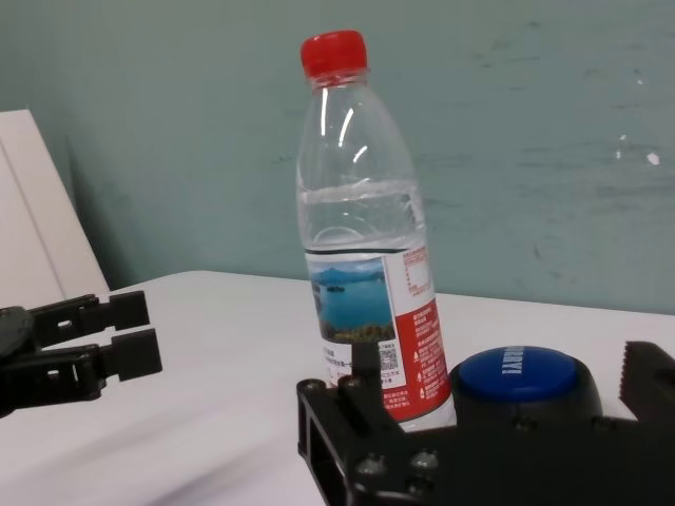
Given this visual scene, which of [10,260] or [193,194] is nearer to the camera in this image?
[193,194]

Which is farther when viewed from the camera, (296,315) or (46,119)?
(46,119)

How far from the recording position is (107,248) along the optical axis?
126.2 centimetres

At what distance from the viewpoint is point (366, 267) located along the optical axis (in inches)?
11.72

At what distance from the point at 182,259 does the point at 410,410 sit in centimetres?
80.5

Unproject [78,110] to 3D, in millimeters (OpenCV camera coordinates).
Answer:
(-494, -279, 1187)

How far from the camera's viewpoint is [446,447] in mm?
113

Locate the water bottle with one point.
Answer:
(366, 235)

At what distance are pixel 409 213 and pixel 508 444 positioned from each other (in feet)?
0.663

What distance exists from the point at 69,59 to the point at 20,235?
332 millimetres

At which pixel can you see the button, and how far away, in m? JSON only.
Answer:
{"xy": [519, 372], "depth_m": 0.347}

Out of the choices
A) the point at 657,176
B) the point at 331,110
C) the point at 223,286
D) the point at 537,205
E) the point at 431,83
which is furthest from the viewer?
the point at 223,286

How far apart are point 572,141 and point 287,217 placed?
1.305ft

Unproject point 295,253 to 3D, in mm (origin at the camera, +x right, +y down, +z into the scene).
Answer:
(-67, -11, 833)

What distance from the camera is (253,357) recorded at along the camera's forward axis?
55.9 centimetres

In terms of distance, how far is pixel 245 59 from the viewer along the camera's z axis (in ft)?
2.632

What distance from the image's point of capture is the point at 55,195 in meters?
1.148

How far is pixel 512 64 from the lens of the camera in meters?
0.551

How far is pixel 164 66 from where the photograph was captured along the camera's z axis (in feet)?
3.091
